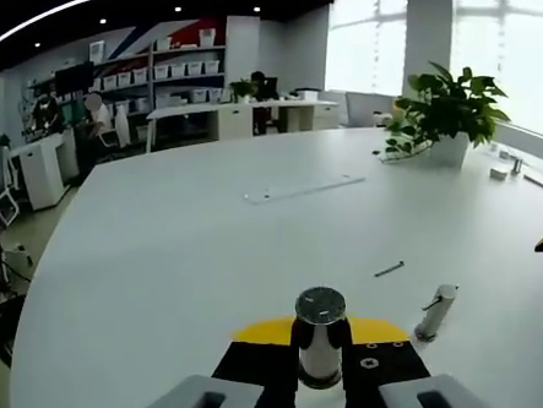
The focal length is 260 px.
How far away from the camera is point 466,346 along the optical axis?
0.590ft

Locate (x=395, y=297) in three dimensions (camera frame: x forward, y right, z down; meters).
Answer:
(0.264, 0.141, 0.110)

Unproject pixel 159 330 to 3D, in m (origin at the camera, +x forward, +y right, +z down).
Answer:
(0.237, -0.125, 0.132)

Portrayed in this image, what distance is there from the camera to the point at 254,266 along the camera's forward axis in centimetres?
33.3

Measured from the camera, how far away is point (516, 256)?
0.932 feet

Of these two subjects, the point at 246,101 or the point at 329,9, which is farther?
the point at 329,9

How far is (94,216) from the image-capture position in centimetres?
47.1

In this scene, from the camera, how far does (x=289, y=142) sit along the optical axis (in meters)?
0.960

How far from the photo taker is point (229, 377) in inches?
2.54

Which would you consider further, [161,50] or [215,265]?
[161,50]

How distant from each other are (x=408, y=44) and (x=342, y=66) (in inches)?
55.98

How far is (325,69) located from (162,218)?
14.376ft

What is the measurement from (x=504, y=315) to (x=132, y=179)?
0.841 meters

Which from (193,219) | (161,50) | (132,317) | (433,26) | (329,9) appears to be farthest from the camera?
(161,50)

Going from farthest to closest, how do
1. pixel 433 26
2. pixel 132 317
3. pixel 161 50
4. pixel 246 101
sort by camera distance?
pixel 161 50 → pixel 246 101 → pixel 433 26 → pixel 132 317

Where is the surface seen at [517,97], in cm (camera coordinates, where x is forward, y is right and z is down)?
(137.0, 212.7, -99.0)

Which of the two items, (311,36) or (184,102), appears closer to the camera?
(311,36)

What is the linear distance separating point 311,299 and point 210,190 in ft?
1.634

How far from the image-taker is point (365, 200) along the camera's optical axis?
1.640 ft

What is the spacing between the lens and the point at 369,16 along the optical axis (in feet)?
9.243

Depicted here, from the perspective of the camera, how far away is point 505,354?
0.495 ft

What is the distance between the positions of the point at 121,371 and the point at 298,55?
5522 millimetres

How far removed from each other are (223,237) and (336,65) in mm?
4211
